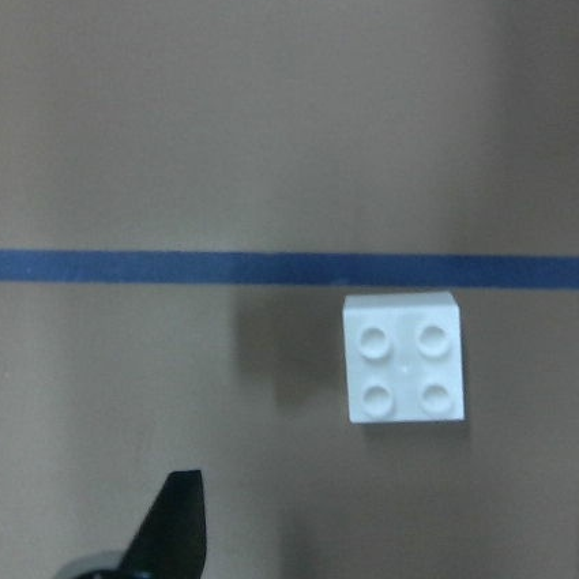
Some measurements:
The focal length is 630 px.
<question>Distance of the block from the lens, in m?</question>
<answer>0.178 metres</answer>
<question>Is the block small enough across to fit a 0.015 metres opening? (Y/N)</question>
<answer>N</answer>
